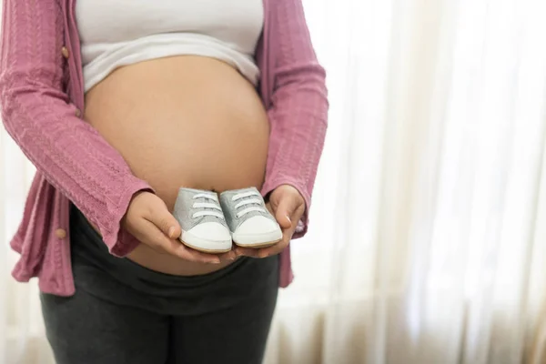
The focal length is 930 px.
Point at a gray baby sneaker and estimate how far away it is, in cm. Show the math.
Pixel: (202, 221)
Opposite edges: (183, 187), (219, 252)
Size in the image = sqrt((219 - 183)^2 + (252 - 187)^2) = 74 px
Physical size: about 8.2 cm
Distance = focal length * physical size / size in the image = 930 * 8.2 / 74 = 103.1 cm
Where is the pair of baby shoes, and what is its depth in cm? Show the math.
Pixel: (225, 219)
Opposite edges: (173, 214), (279, 227)
Size in the image = sqrt((279 - 173)^2 + (227 - 214)^2) = 107 px
Physical size: about 12.0 cm
Distance = focal length * physical size / size in the image = 930 * 12.0 / 107 = 104.3 cm
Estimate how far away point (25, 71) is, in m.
1.100
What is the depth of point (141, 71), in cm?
118.1
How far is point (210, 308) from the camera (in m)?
1.219
